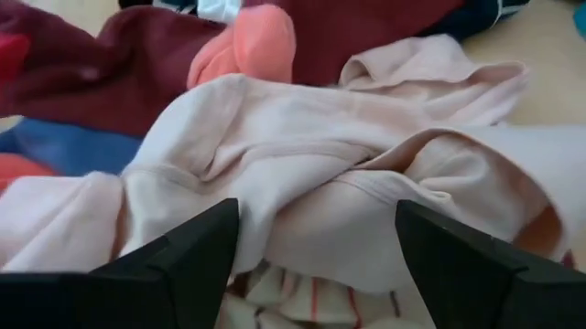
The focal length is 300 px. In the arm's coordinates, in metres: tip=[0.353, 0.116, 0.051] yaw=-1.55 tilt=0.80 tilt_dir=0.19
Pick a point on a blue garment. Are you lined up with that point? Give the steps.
Blue garment: at (76, 150)
Spot straight below the gripper: (321, 216)
Error right in the picture ≈ -0.125 m
Error up in the picture ≈ 0.041 m
Picture right, in the arm's axes = (cos(yaw), sin(yaw)) = (cos(-1.55), sin(-1.55)) = (0.021, -1.000)
Picture up, in the arm's axes = (-sin(yaw), cos(yaw)) = (1.000, 0.021)
Move = error right * picture right + error up * picture up = -0.125 * (0.021, -1.000) + 0.041 * (1.000, 0.021) = (0.038, 0.126) m
New position = tip + move = (0.353, 0.116) + (0.038, 0.126) = (0.391, 0.242) m
Distance to move = sqrt(0.038^2 + 0.126^2) = 0.132 m
Lined up (within 0.02 m)? 0.132 >= 0.02, so no
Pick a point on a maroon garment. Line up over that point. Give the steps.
Maroon garment: at (342, 26)
Spot straight below the gripper: (321, 216)
Error right in the picture ≈ 0.015 m
Error up in the picture ≈ 0.116 m
Picture right, in the arm's axes = (cos(yaw), sin(yaw)) = (cos(-1.55), sin(-1.55)) = (0.021, -1.000)
Picture up, in the arm's axes = (-sin(yaw), cos(yaw)) = (1.000, 0.021)
Move = error right * picture right + error up * picture up = 0.015 * (0.021, -1.000) + 0.116 * (1.000, 0.021) = (0.116, -0.013) m
New position = tip + move = (0.353, 0.116) + (0.116, -0.013) = (0.469, 0.103) m
Distance to move = sqrt(0.116^2 + (-0.013)^2) = 0.117 m
Already lined up (within 0.02 m)? 0.117 >= 0.02, so no
